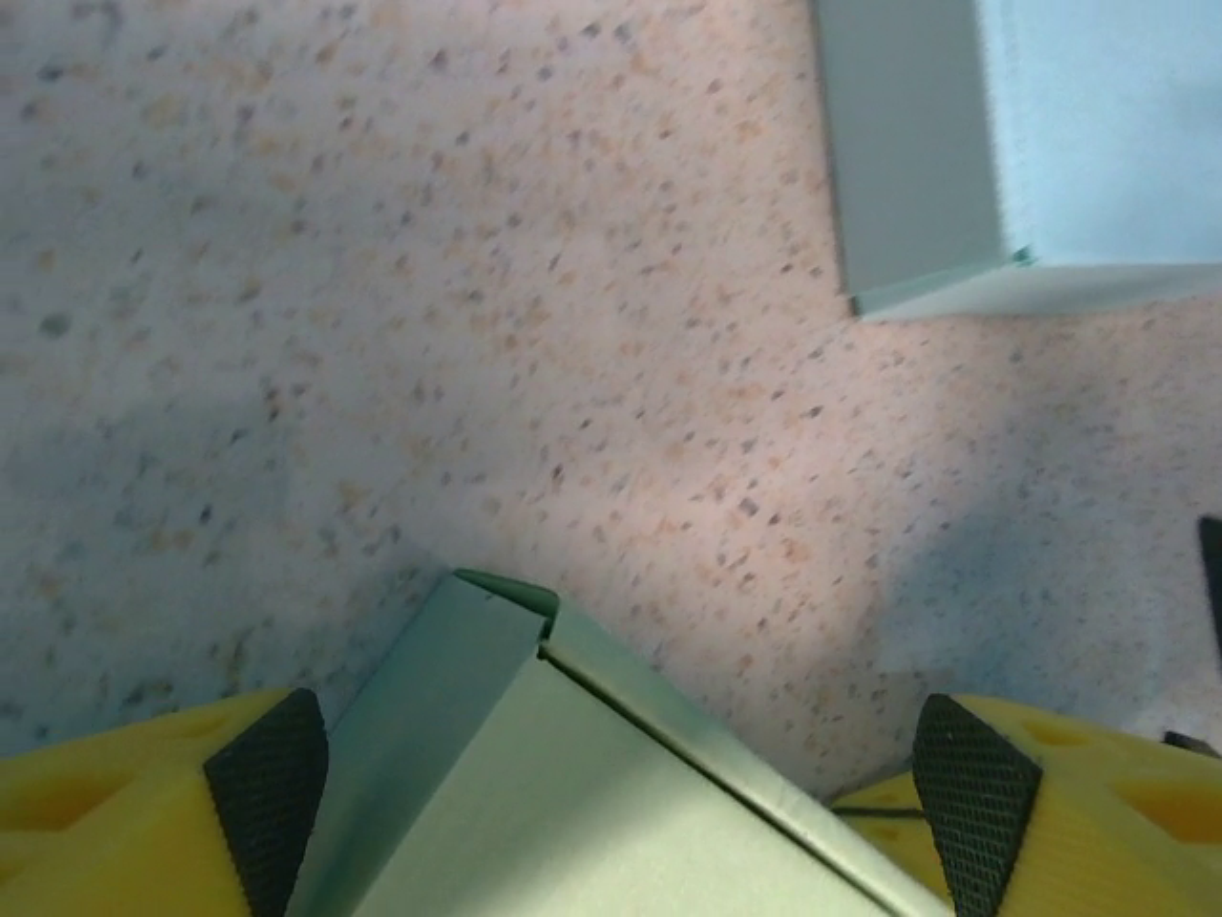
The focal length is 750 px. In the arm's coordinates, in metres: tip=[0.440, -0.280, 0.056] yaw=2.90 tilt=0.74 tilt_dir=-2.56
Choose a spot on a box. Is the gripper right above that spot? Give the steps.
Box: at (1028, 144)
Where the gripper would land: (605, 722)
Offset right in the image ≈ 0.086 m
Offset up in the image ≈ 0.094 m
Image right, in the arm's axes = (cos(yaw), sin(yaw)) = (cos(2.90), sin(2.90)) = (-0.971, 0.239)
Image up, in the arm's axes = (-sin(yaw), cos(yaw)) = (-0.239, -0.971)
Move = offset right * image right + offset up * image up = 0.086 * (-0.971, 0.239) + 0.094 * (-0.239, -0.971) = (-0.106, -0.071) m
New position = tip + move = (0.440, -0.280) + (-0.106, -0.071) = (0.334, -0.351) m
Distance to move = sqrt((-0.106)^2 + (-0.071)^2) = 0.128 m
Lined up (within 0.02 m)? 0.128 >= 0.02, so no
